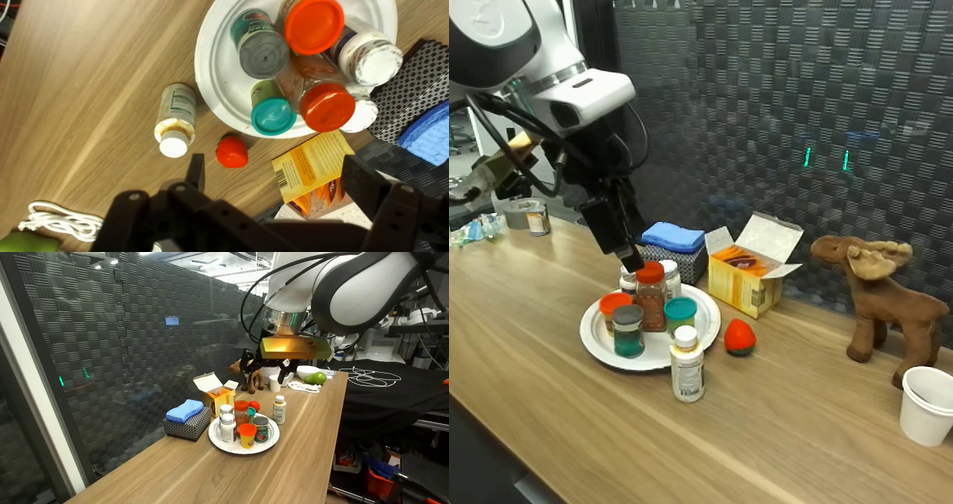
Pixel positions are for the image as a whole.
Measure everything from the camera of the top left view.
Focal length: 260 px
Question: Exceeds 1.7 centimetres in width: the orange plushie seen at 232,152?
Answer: Yes

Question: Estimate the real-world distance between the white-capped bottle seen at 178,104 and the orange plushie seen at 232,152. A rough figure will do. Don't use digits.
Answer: Eleven centimetres

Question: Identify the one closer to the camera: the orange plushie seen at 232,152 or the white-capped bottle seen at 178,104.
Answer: The white-capped bottle

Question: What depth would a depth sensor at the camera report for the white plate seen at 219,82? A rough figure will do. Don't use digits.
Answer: Thirty centimetres

